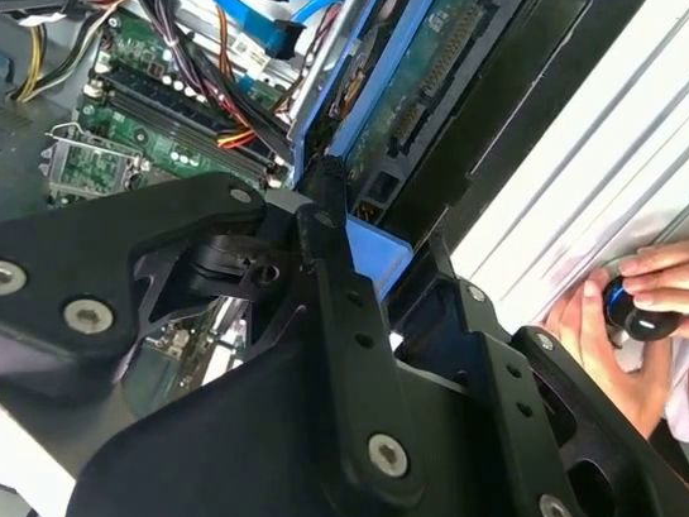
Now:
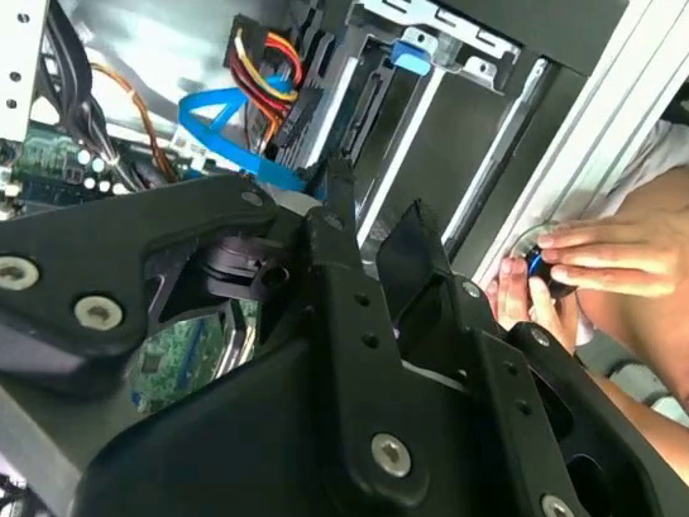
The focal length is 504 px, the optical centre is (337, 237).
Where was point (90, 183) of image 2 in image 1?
[167, 80]
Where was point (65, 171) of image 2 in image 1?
[150, 65]
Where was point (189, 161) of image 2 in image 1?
[245, 69]
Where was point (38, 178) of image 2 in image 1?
[128, 68]
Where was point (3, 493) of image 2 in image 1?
hidden
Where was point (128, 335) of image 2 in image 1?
on the gripper
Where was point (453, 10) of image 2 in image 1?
out of view
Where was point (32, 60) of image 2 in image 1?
out of view
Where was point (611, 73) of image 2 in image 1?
out of view
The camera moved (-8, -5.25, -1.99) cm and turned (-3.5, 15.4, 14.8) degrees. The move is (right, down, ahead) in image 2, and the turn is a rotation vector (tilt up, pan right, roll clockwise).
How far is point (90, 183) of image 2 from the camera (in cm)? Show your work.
Same point in image 1: (167, 80)
Lens distortion: small
Without the rotation = (167, 80) rotated by (3.5, -15.4, -14.8) degrees = (-56, 95)
Shift in x = -56 - 90 = -146 px
Pixels from centre = -56 - 337 = -393 px
Depth = (focal length * move right - pixels from centre * move ahead) / shift = (504 * (-8) - (-393) * (-1.99)) / (-146) = (-4032 - 782.07) / (-146) = -4814.07 / (-146) = 33.0 cm
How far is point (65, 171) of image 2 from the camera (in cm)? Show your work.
Same point in image 1: (150, 65)
Lens distortion: small
Without the rotation = (150, 65) rotated by (3.5, -15.4, -14.8) degrees = (-84, 81)
Shift in x = -84 - 65 = -149 px
Pixels from centre = -84 - 337 = -421 px
Depth = (focal length * move right - pixels from centre * move ahead) / shift = (504 * (-8) - (-421) * (-1.99)) / (-149) = (-4032 - 837.79) / (-149) = -4869.79 / (-149) = 32.7 cm
